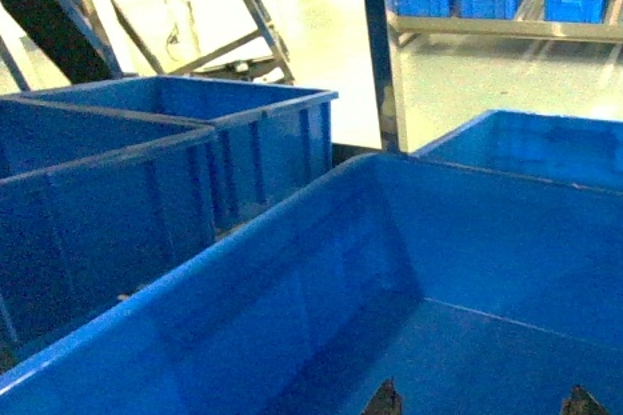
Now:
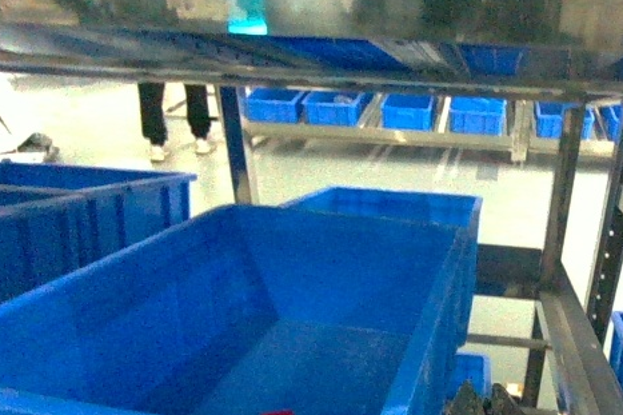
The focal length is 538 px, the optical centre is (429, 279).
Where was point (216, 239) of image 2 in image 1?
[351, 201]
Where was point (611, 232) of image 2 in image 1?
out of view
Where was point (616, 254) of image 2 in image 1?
out of view
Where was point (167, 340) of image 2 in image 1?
[289, 336]
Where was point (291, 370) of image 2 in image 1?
[437, 380]
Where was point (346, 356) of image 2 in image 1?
[507, 366]
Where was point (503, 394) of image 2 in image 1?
on the gripper
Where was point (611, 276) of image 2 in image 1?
out of view
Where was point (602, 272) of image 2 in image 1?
out of view
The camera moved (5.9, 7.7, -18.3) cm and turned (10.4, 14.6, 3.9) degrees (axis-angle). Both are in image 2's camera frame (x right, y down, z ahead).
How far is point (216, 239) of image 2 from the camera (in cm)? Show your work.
In image 1: (351, 201)
Lens distortion: small
With the camera's turn undone = (351, 201) rotated by (-10.4, -14.6, -3.9) degrees = (201, 308)
Disparity in y = 308 - 239 = 69 px
Pixels from centre = 308 - 279 = 29 px
Depth = (focal length · move down - pixels from centre · move ahead) / disparity = (538 · 7.7 - 29 · (-18.3)) / 69 = (4142.6 - (-530.7)) / 69 = 4673.3 / 69 = 67.7 cm
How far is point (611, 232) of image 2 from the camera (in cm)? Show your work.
In image 1: out of view, so can't triangulate
Depth by eye ≈ 100.4 cm
